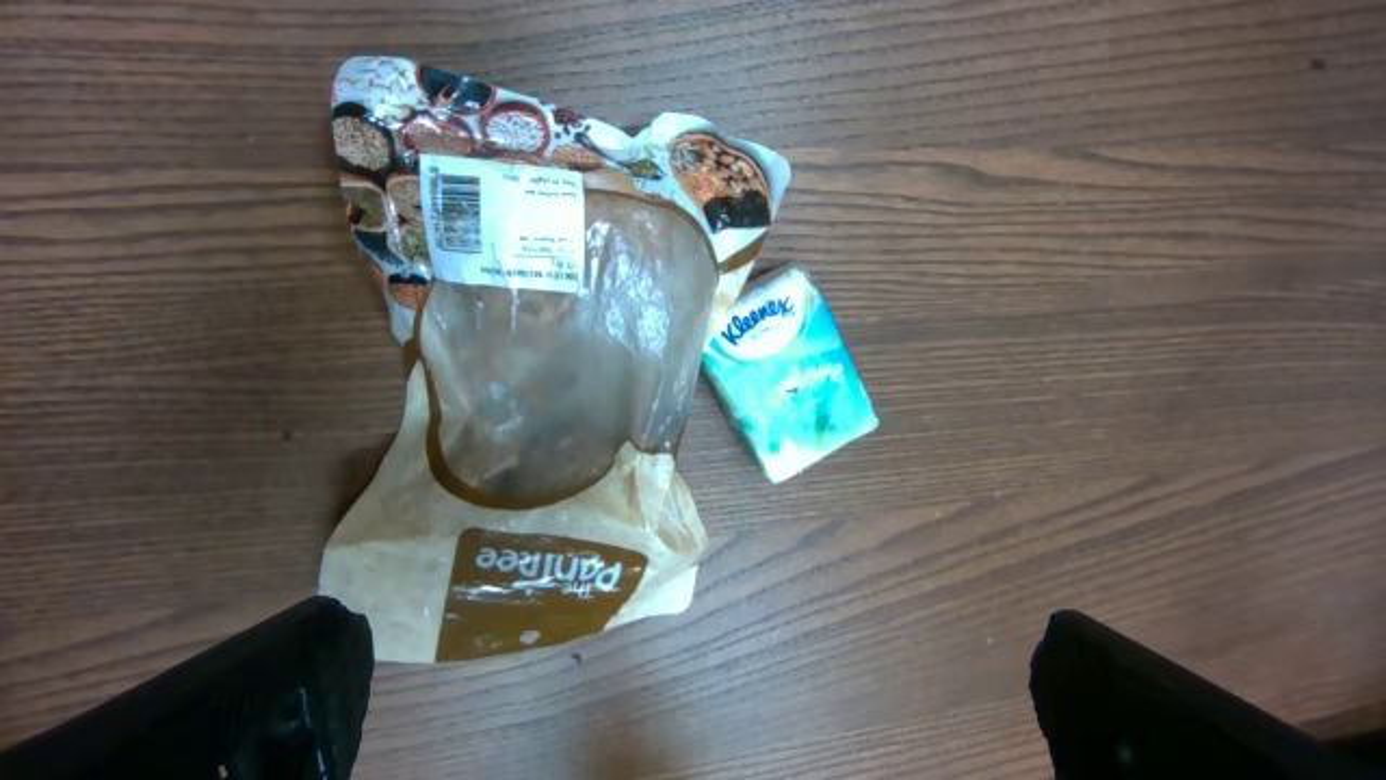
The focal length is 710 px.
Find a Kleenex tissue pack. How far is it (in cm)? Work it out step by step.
Location: (776, 360)
Edge pixels: (741, 295), (830, 451)
Size in pixels = √((830 - 741)² + (451 - 295)²) = 180 px
Physical size ≈ 7.3 cm
Distance from the camera = focal length × physical size / size in pixels = 710 × 7.3 / 180 = 28.8 cm
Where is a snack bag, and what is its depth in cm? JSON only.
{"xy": [559, 235], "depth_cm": 22.1}
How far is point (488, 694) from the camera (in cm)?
31.5
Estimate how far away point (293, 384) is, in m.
0.264
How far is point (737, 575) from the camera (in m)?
0.328
